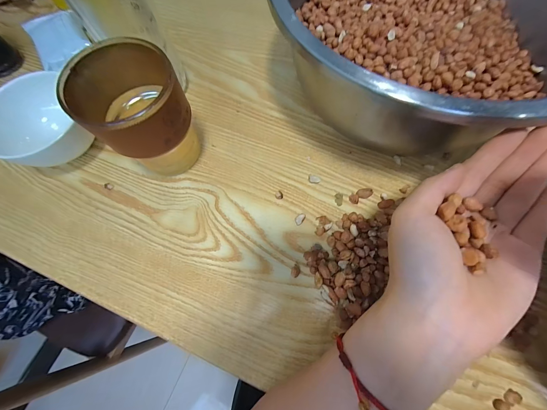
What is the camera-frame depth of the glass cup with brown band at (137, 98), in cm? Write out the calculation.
Edges: (70, 59), (200, 154)
Actual size across the view ≈ 15.8 cm
Size in the image = √((200 - 70)² + (154 - 59)²) = 161 px
Focal length ≈ 240 px
Depth = focal length · actual size / size in the image = 240 · 15.8 / 161 = 23.6 cm
